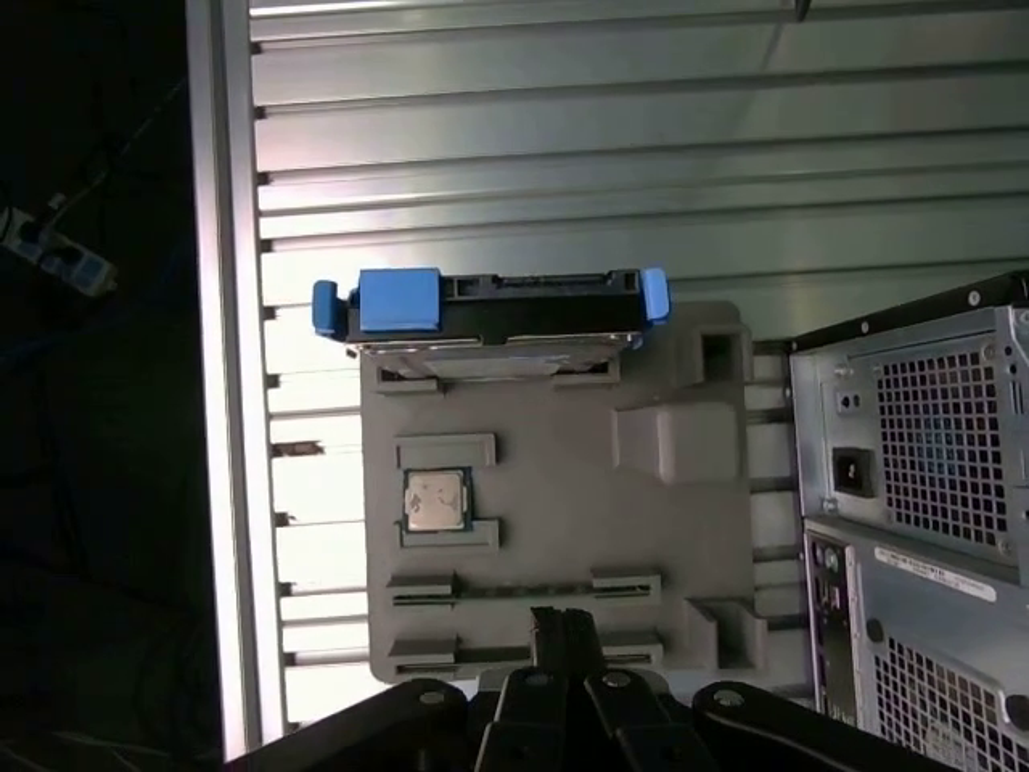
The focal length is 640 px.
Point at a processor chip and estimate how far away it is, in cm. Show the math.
Location: (434, 494)
Opposite edges: (404, 500), (467, 500)
Size in pixels = 467 − 404 = 63 px
Actual size ≈ 3.4 cm
Distance = focal length × actual size ÷ size in pixels = 640 × 3.4 ÷ 63 = 34.5 cm
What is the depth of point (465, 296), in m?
0.21
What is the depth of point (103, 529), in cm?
115.2
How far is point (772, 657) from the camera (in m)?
0.36
